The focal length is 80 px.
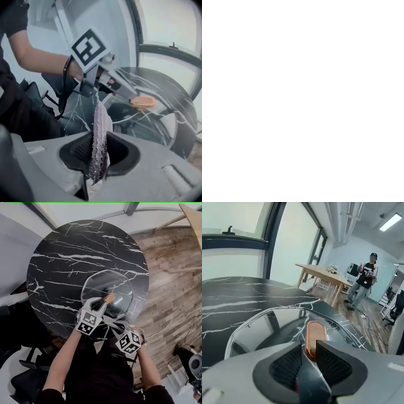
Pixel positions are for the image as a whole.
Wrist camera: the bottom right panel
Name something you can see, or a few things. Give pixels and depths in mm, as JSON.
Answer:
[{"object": "oblong orange-brown handle", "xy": [313, 334], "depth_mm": 127}]

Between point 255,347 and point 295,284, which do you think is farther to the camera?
point 295,284

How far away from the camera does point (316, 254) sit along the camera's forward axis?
2608mm

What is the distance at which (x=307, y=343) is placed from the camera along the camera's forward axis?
11.6cm

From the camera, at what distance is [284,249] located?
1.155 metres

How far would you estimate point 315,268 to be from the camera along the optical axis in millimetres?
1177

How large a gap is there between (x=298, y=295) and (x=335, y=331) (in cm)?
21.6

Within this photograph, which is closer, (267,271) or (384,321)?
(267,271)

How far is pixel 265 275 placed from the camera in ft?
3.264

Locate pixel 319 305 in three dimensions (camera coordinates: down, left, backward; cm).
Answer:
(1.0, -6.9, -35.2)

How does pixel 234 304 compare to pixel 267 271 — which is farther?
pixel 267 271

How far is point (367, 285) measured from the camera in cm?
178.1

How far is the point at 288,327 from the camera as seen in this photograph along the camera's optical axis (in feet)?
0.694

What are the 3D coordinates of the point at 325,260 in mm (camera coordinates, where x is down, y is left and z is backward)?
(-1790, -949, -3199)

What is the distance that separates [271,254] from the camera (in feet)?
2.941

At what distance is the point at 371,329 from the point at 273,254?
254.9cm

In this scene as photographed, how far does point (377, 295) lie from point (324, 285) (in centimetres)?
284.9

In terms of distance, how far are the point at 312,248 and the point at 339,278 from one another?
1.594m
